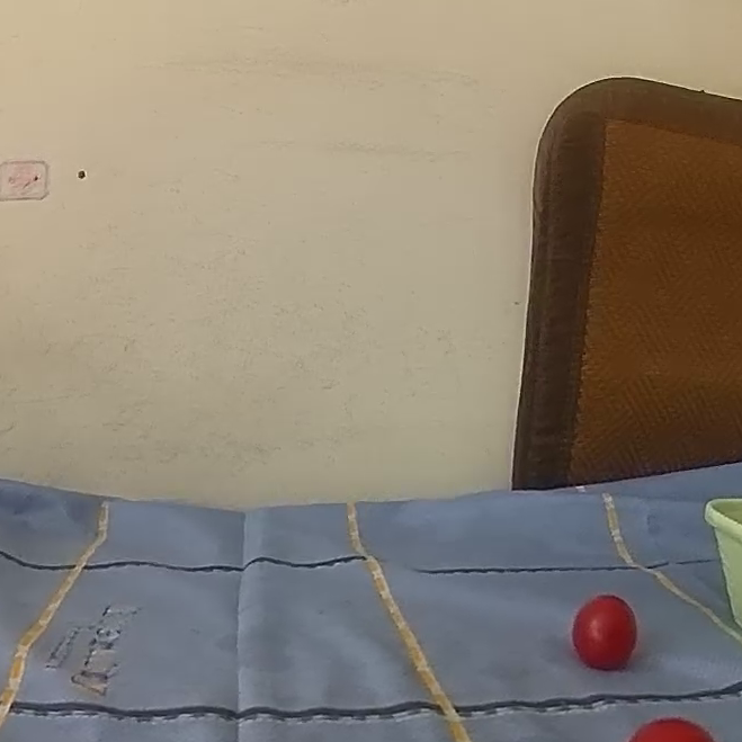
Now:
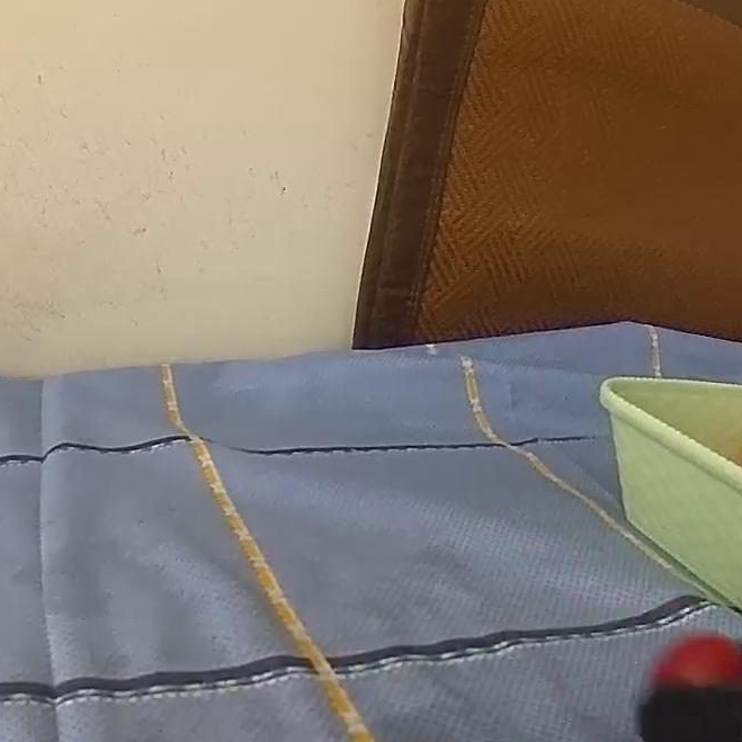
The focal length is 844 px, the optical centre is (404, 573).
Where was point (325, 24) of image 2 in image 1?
[472, 205]
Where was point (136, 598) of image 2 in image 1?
[311, 660]
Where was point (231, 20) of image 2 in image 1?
[392, 206]
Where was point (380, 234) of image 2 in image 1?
[531, 387]
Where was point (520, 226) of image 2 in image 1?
[654, 375]
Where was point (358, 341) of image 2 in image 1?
[517, 482]
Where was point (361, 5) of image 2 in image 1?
[501, 186]
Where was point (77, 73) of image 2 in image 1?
[267, 252]
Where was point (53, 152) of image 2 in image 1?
[251, 318]
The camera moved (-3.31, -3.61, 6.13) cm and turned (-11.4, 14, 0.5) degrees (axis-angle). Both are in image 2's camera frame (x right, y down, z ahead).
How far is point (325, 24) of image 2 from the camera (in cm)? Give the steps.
Match in image 1: (472, 205)
Lens distortion: too large to triangulate
Depth ≈ 36.9 cm
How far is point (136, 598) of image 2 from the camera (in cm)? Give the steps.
Match in image 1: (311, 660)
Lens distortion: too large to triangulate
Depth ≈ 24.2 cm
